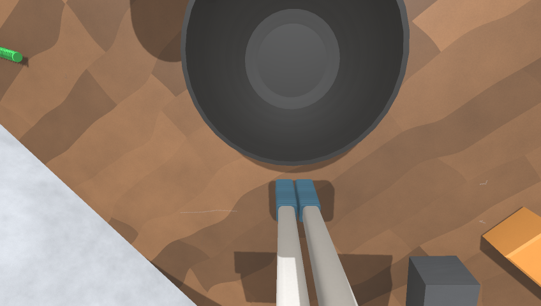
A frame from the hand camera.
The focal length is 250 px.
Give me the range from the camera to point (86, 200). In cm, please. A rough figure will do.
Roughly 25 cm.
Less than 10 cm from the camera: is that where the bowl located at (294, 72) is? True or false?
False
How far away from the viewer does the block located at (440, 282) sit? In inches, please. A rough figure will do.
8 in.
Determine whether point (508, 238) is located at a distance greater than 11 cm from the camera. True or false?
True
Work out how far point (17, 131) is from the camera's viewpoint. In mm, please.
The depth is 230 mm.
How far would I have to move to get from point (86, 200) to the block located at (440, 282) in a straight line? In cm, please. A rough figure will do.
Somewhere around 32 cm.
